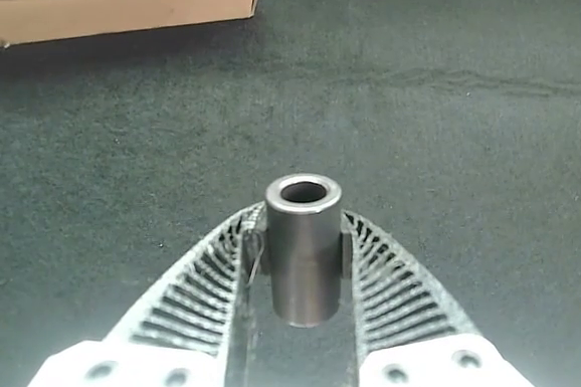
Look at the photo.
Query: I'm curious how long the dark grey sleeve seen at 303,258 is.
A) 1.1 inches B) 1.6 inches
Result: B
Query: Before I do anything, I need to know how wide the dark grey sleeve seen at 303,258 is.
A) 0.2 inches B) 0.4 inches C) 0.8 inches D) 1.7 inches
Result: C
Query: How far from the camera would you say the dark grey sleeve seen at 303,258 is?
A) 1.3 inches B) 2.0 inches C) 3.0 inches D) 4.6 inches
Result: D
